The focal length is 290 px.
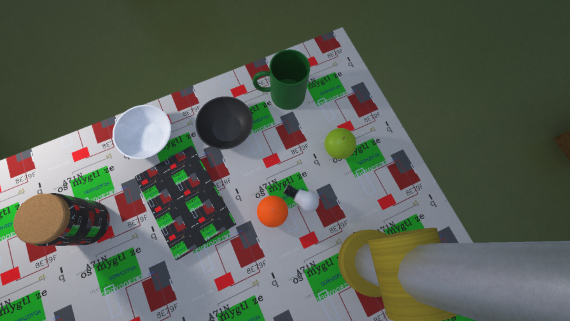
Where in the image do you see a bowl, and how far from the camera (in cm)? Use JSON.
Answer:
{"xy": [224, 123], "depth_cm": 64.5}

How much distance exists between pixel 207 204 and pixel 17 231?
295mm

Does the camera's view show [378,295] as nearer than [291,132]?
Yes

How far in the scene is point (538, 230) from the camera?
142.0 cm

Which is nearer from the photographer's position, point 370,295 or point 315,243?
point 370,295

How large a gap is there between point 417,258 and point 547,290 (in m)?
0.15

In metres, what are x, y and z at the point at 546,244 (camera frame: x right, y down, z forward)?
(0.184, 0.059, 0.205)

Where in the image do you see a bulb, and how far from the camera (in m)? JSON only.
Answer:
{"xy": [303, 198], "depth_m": 0.572}

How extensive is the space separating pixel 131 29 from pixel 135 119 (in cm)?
135.3

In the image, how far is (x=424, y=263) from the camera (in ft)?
1.02

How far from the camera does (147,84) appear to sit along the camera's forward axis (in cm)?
158.0

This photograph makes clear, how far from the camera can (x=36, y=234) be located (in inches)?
17.93

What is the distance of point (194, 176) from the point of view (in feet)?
1.98

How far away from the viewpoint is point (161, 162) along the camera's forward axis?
608 mm

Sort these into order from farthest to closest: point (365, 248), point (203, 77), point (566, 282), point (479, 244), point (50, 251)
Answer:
point (203, 77)
point (50, 251)
point (365, 248)
point (479, 244)
point (566, 282)

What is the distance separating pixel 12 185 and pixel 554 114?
7.479 feet

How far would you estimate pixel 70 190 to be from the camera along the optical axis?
23.73 inches

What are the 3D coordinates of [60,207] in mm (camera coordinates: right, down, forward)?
(-360, 76, 467)

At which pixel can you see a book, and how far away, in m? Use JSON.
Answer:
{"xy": [184, 202], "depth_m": 0.588}

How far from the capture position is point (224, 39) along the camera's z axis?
5.465 feet
